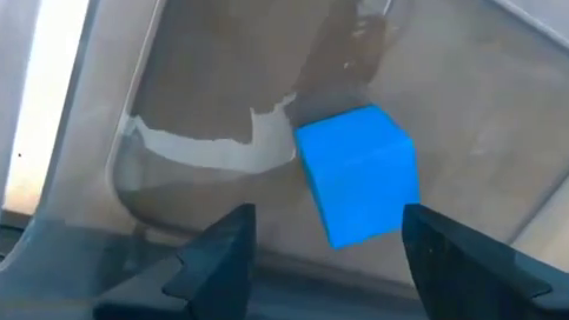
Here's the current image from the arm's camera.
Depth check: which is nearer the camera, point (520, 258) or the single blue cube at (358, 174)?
Point (520, 258).

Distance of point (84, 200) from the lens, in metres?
0.136 m.

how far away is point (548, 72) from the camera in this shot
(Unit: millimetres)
141 mm.

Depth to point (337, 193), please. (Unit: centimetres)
11.2 cm.

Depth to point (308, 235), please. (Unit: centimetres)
16.0 cm.

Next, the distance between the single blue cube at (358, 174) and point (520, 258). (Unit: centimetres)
4.8 cm.

